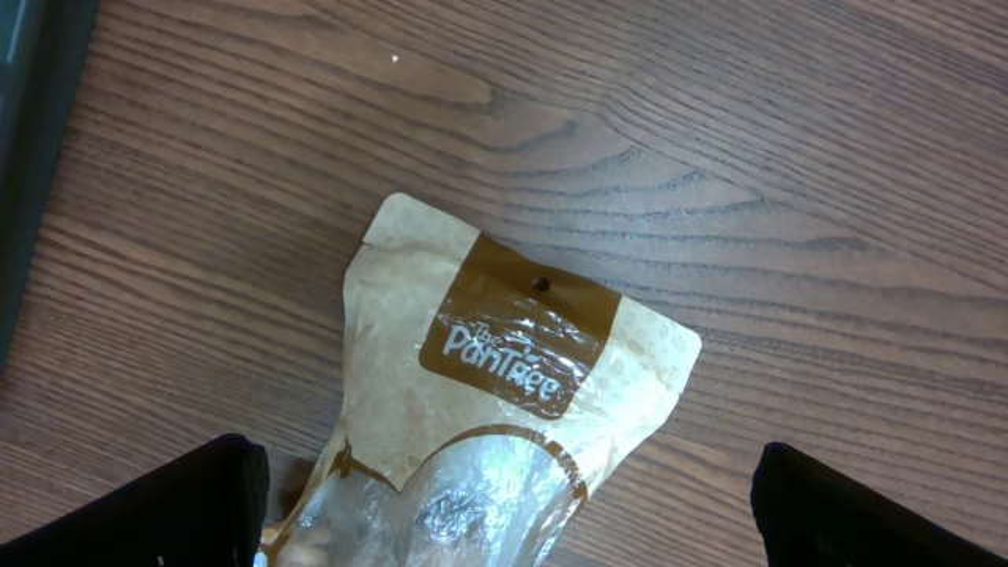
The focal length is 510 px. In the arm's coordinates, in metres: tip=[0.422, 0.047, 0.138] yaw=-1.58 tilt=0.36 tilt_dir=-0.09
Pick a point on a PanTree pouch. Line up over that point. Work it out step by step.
PanTree pouch: at (515, 370)
Going straight down, the gripper lands at: (496, 337)
Error right in the image ≈ 0.008 m
Error up in the image ≈ -0.015 m
Image right, in the arm's axes = (cos(yaw), sin(yaw)) = (cos(-1.58), sin(-1.58)) = (-0.009, -1.000)
Image up, in the arm's axes = (-sin(yaw), cos(yaw)) = (1.000, -0.009)
Move = error right × image right + error up × image up = 0.008 × (-0.009, -1.000) + (-0.015) × (1.000, -0.009) = (-0.015, -0.008) m
New position = tip + move = (0.422, 0.047) + (-0.015, -0.008) = (0.407, 0.039) m
Distance to move = √((-0.015)² + (-0.008)²) = 0.017 m
Lined up already (within 0.02 m)? 0.017 < 0.02, so yes
